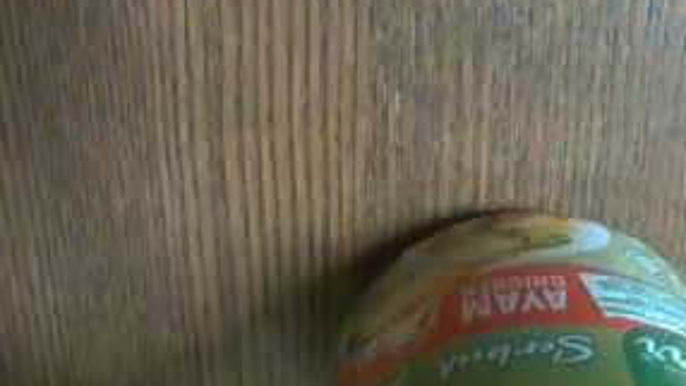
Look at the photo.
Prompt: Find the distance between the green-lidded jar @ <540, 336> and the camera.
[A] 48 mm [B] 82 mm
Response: B

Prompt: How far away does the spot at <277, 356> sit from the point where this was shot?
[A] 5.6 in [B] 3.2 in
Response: A

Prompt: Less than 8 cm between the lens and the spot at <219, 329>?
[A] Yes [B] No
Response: B

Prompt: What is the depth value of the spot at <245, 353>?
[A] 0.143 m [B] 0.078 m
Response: A

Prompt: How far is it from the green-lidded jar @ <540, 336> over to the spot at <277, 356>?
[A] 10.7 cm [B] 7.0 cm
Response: B

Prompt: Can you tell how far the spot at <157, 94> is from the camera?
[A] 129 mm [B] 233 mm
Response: A

